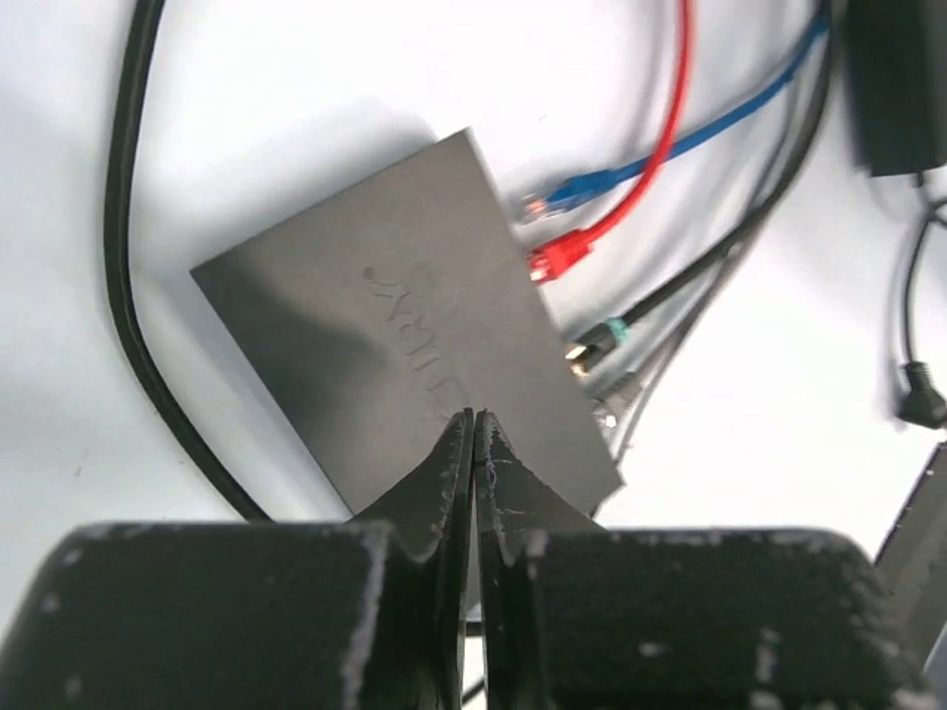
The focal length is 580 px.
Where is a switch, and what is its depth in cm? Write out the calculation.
Position in the image: (395, 326)
Opposite edges: (300, 437), (546, 311)
Apparent span = sqrt((546 - 300)**2 + (437 - 311)**2) = 276 px
Physical span ~ 9.7 cm
Depth = focal length * physical span / apparent span = 580 * 9.7 / 276 = 20.4 cm
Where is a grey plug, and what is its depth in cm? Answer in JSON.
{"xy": [613, 394], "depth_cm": 24.6}
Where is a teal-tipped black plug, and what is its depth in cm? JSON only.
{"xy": [597, 343], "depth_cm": 23.4}
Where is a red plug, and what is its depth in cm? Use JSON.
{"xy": [557, 261], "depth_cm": 22.0}
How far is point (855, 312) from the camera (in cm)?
33.4
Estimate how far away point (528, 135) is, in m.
0.226
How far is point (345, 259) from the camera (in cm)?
18.1
